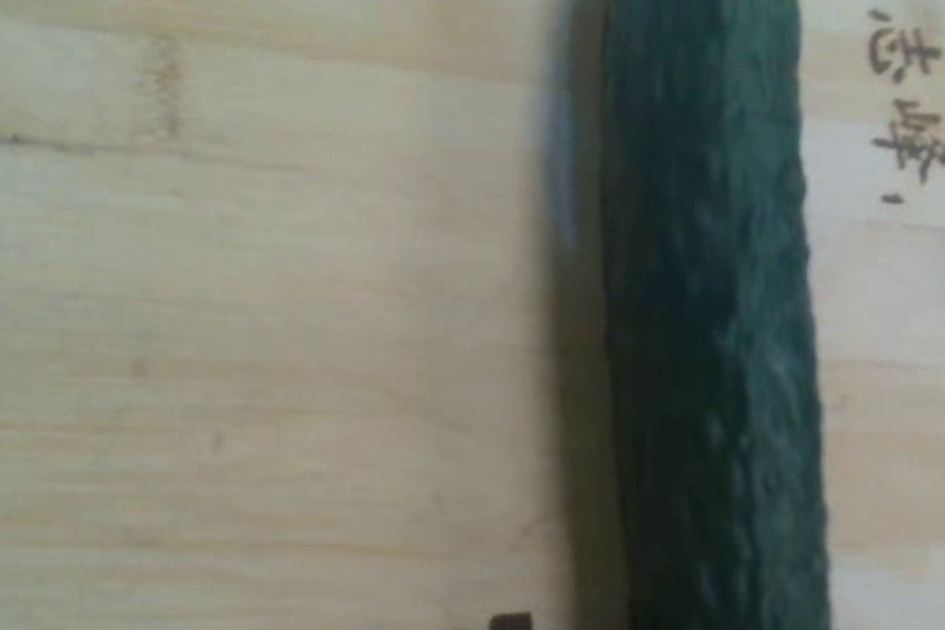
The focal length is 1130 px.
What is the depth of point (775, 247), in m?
0.20
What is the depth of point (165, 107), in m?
0.21
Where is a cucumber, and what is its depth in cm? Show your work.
Pixel: (721, 376)
Edges: (613, 415), (818, 403)
Apparent size = √((818 - 613)² + (415 - 403)²) = 205 px
Actual size ≈ 3.6 cm
Distance = focal length · actual size / apparent size = 1130 · 3.6 / 205 = 19.8 cm
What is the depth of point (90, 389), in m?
0.19
